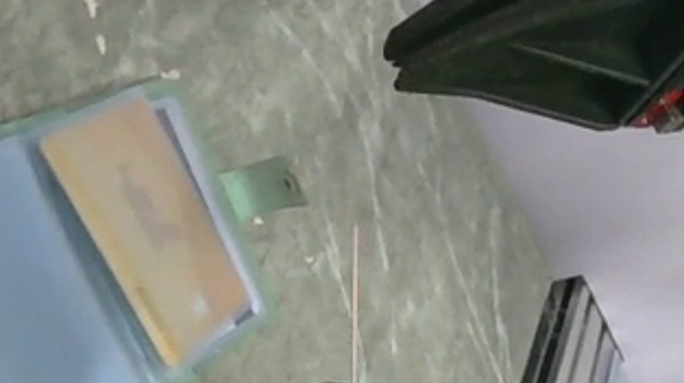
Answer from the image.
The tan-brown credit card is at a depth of 28.8 cm.
